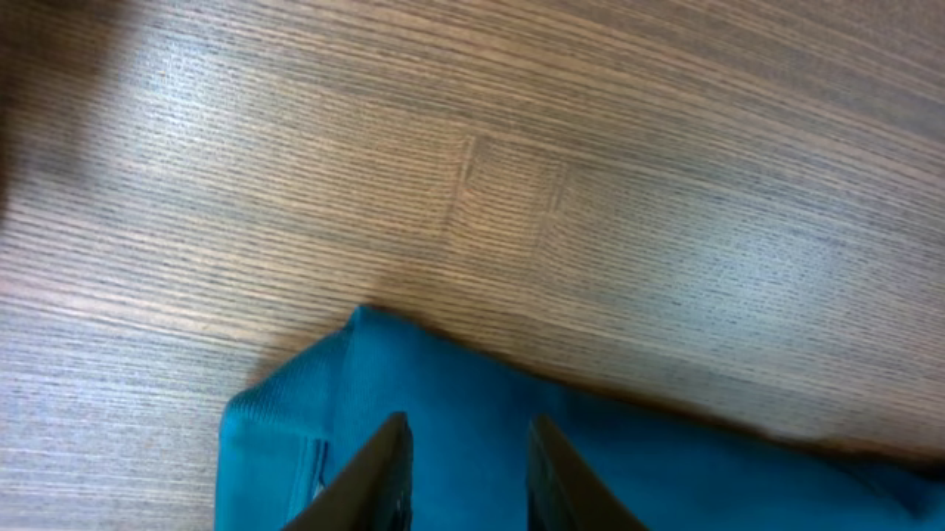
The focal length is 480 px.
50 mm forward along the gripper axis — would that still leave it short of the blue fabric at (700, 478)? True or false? True.
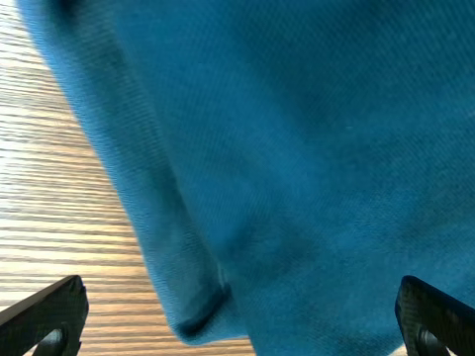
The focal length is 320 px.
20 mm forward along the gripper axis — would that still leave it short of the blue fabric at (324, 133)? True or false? True.
